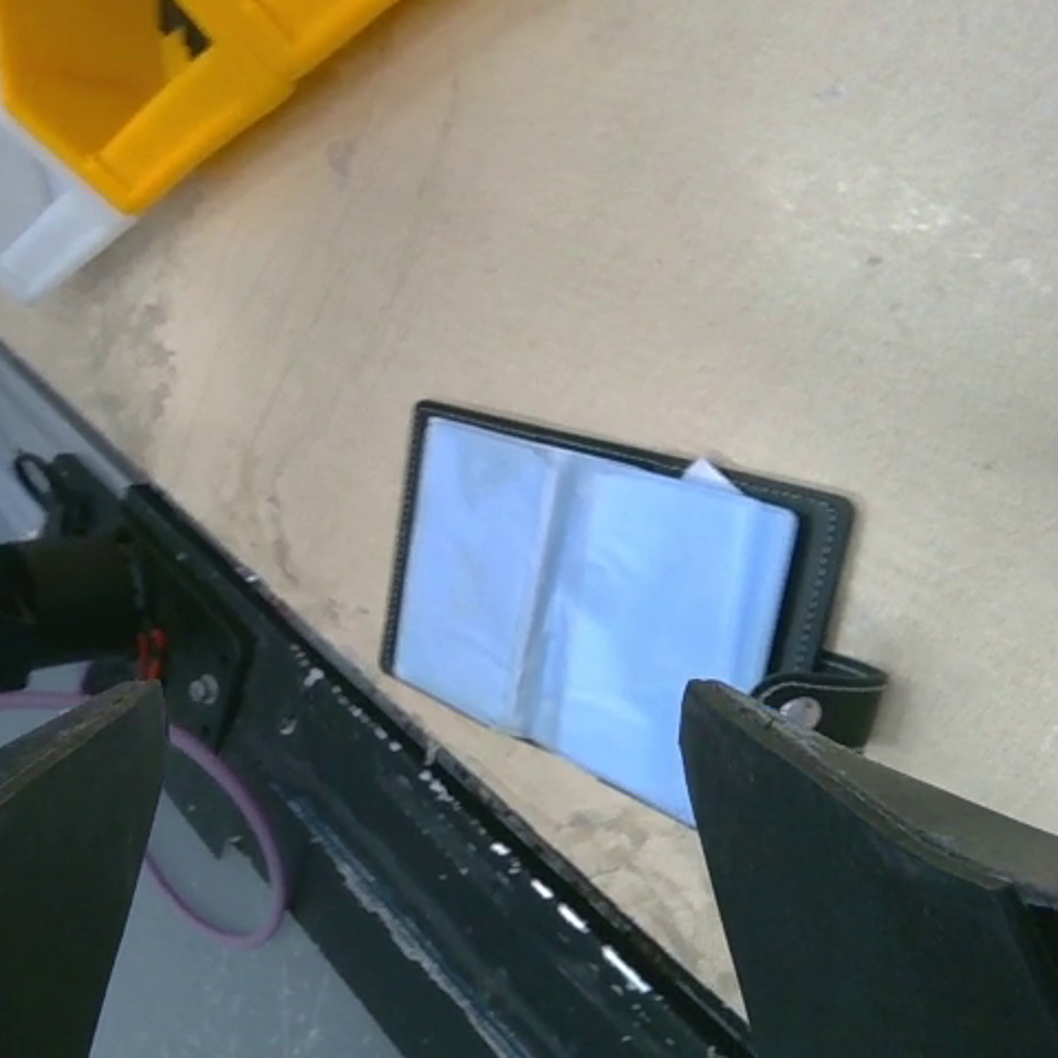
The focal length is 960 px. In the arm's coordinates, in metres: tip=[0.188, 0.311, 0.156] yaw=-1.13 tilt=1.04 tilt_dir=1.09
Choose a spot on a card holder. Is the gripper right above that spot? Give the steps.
Card holder: at (829, 688)
Going straight down, the gripper lands at: (812, 622)
Gap right in the picture: about 0.011 m
Gap up in the picture: about -0.013 m
Picture right, in the arm's axes = (cos(yaw), sin(yaw)) = (cos(-1.13), sin(-1.13)) = (0.427, -0.904)
Picture up, in the arm's axes = (-sin(yaw), cos(yaw)) = (0.904, 0.427)
Move = gap right * picture right + gap up * picture up = 0.011 * (0.427, -0.904) + (-0.013) * (0.904, 0.427) = (-0.007, -0.015) m
New position = tip + move = (0.188, 0.311) + (-0.007, -0.015) = (0.181, 0.296) m
Distance to move = sqrt((-0.007)^2 + (-0.015)^2) = 0.017 m
Lined up (within 0.02 m)? 0.017 < 0.02, so yes
